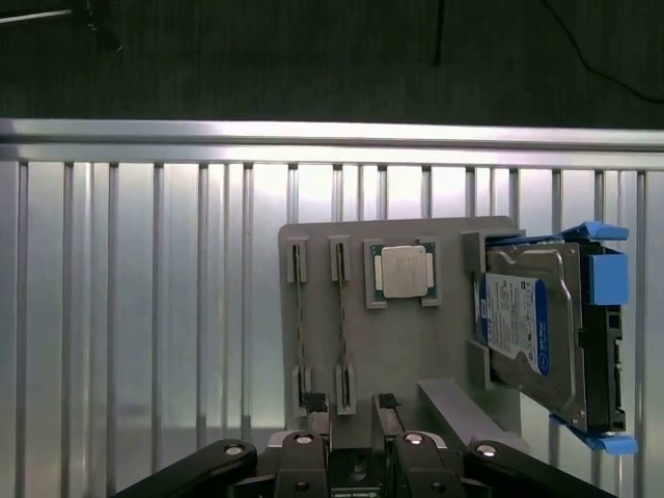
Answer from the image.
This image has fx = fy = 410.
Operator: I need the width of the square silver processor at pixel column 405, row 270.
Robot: around 1.5 inches
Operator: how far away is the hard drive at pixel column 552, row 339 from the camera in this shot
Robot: around 9.3 inches
